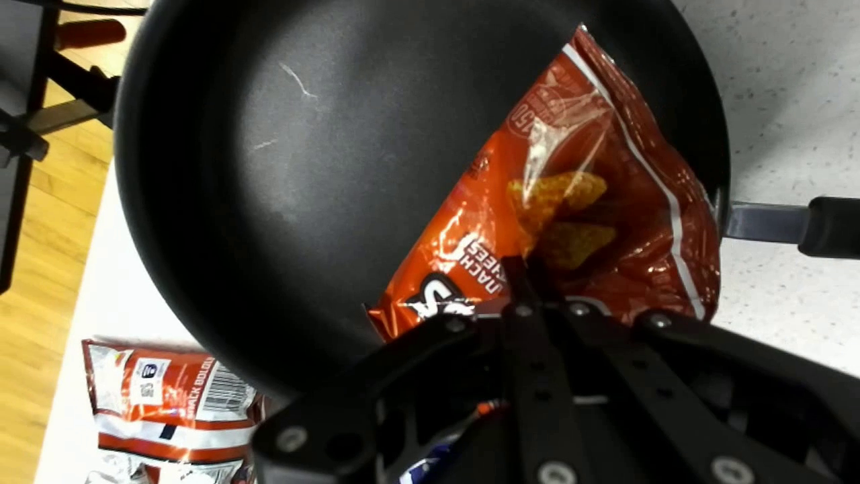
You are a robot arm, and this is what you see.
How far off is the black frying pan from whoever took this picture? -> Measured from the camera, the black frying pan is 28.1 cm away.
